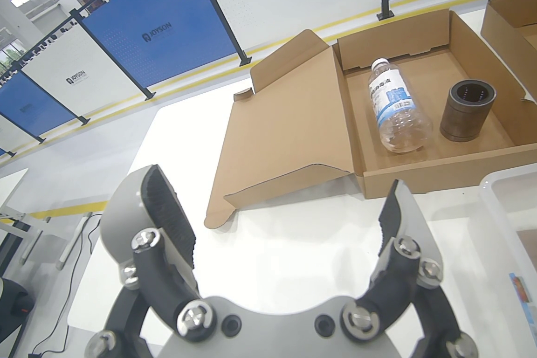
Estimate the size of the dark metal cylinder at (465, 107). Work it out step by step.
True size ≈ 8.3 cm
Opposite edges: (452, 140), (478, 80)
Size in the image = √((478 - 452)² + (140 - 80)²) = 65 px
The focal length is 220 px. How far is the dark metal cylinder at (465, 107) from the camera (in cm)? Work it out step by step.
Distance from the camera = focal length × true size / size in the image = 220 × 8.3 / 65 = 28.1 cm
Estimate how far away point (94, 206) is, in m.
2.086
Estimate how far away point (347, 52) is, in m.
0.445
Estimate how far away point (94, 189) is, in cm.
224.5
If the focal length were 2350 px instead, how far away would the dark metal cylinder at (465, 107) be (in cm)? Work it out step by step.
Distance from the camera = focal length × true size / size in the image = 2350 × 8.3 / 65 = 300.1 cm
